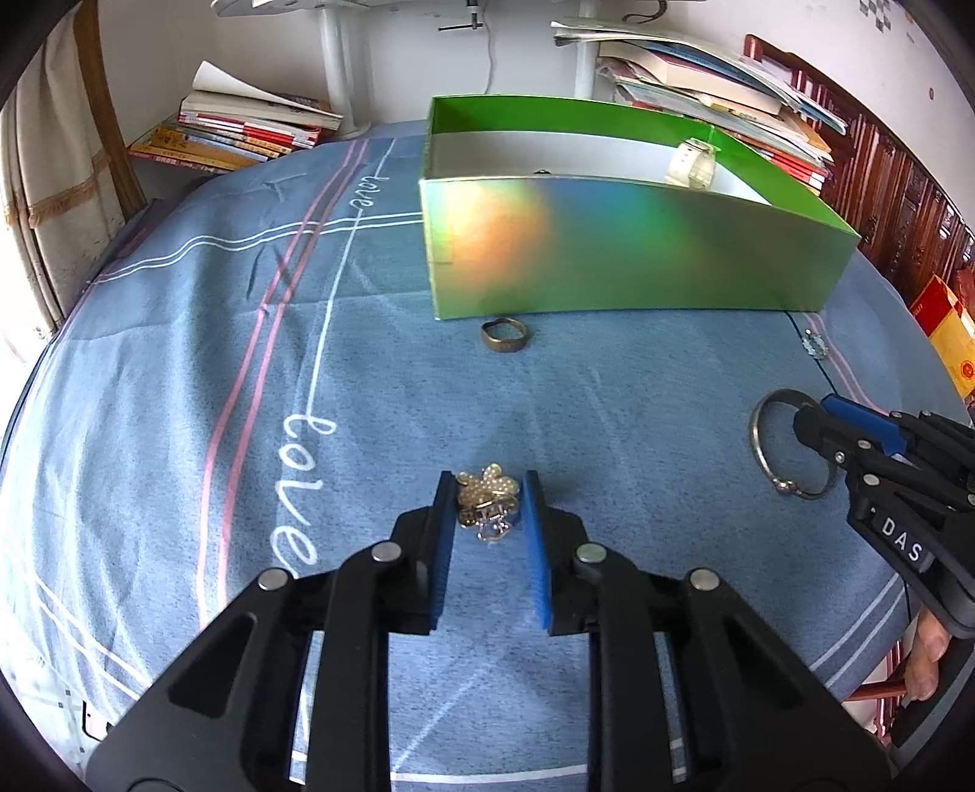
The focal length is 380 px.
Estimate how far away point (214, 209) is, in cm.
29.1
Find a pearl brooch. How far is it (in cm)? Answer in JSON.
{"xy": [488, 495], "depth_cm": 11.7}
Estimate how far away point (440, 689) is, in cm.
8.8
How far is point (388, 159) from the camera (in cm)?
32.0
